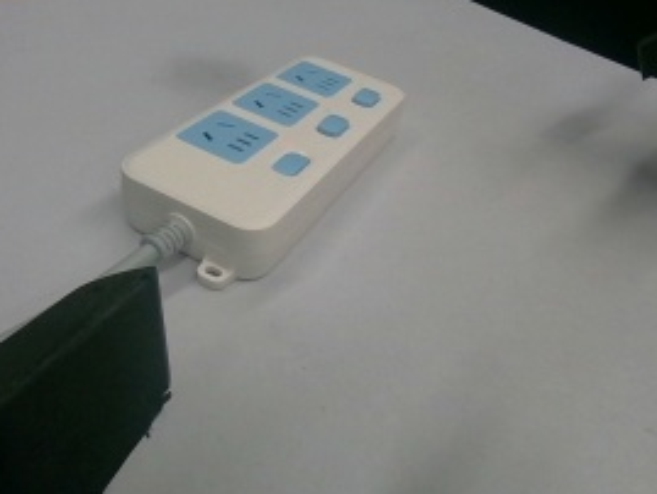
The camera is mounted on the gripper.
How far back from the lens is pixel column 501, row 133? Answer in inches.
14.1in
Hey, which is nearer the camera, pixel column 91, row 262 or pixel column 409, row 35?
pixel column 91, row 262
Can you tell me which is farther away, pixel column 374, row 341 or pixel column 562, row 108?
pixel column 562, row 108
